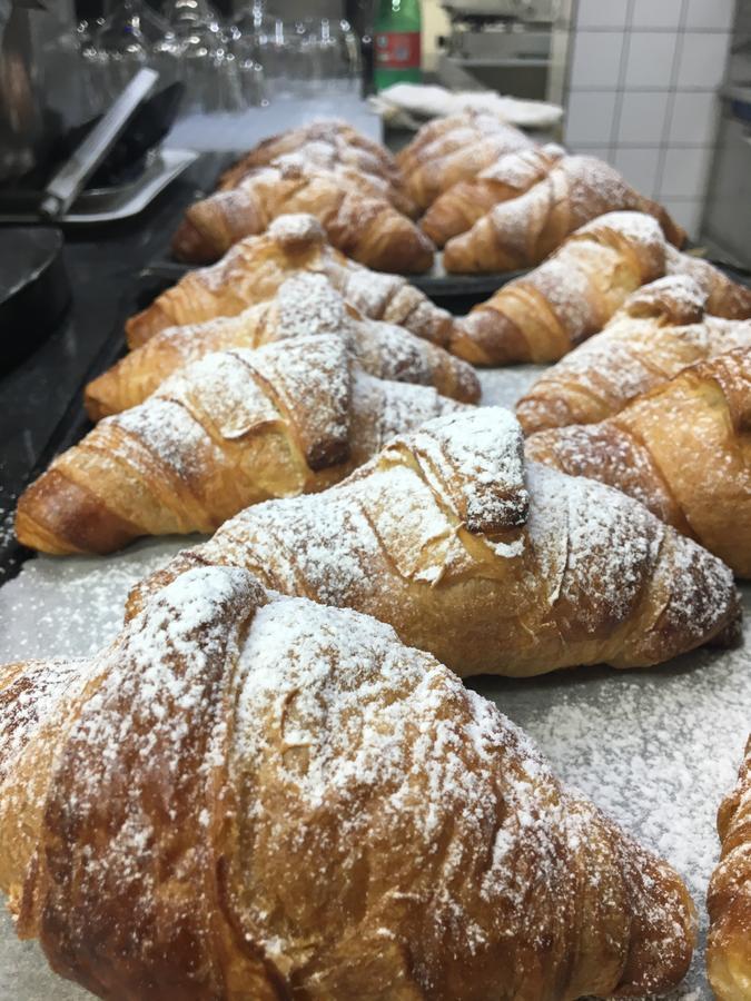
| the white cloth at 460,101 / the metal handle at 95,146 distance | 55 cm |
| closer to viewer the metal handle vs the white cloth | the metal handle |
